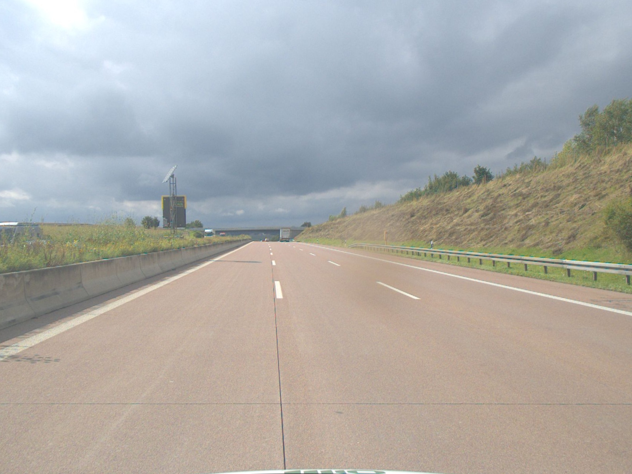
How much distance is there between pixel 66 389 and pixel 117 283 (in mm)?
12119

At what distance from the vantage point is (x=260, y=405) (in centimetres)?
576

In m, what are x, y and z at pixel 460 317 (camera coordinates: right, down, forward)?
(2.75, 1.46, 12.21)

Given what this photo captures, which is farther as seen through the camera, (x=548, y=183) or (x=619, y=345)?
(x=548, y=183)

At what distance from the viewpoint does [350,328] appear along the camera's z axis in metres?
10.5

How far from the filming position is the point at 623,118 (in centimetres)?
5709

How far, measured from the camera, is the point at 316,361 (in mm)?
7728

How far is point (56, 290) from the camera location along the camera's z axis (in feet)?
43.1

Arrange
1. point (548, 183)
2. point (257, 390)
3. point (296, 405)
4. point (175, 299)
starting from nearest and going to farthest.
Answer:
point (296, 405) → point (257, 390) → point (175, 299) → point (548, 183)

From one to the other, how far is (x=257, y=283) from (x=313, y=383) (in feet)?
43.7

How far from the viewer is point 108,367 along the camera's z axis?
730 centimetres

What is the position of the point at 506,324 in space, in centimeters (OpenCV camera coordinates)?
(331, 146, 1121)

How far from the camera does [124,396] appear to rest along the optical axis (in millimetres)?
6004

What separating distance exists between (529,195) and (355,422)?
50227 millimetres

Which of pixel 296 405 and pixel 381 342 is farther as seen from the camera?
pixel 381 342

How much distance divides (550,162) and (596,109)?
9891 millimetres

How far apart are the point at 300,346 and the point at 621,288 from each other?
14078mm

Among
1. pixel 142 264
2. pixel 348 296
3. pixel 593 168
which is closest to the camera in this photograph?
pixel 348 296

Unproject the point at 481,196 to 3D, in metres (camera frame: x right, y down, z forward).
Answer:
(16.96, -3.93, 65.76)

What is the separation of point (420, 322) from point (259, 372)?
16.4 feet

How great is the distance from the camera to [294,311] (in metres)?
12.8

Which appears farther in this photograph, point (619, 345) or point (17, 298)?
point (17, 298)

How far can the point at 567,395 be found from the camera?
633 cm
